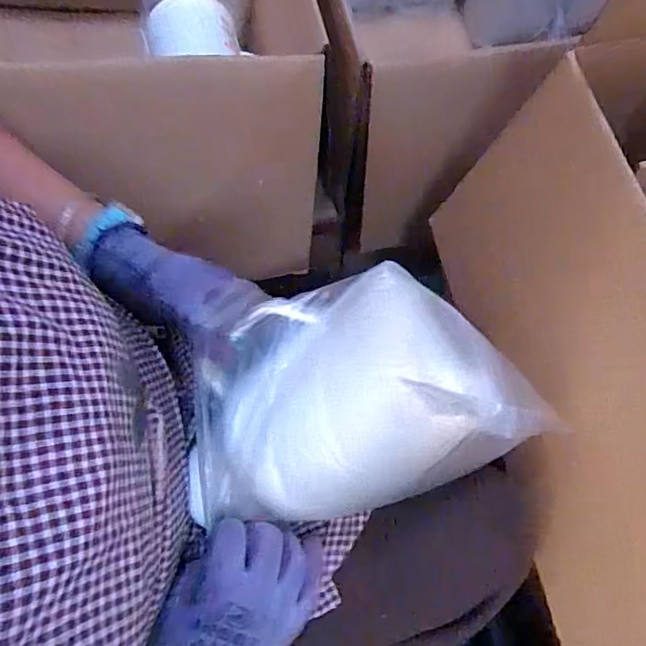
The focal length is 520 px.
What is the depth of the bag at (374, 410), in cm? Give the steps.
Edge pixels: (189, 487), (560, 422)
Actual span ≈ 26.5 cm
Apparent span = √((560 - 189)² + (487 - 422)²) = 377 px
Depth = focal length · actual span / apparent span = 520 · 26.5 / 377 = 36.6 cm
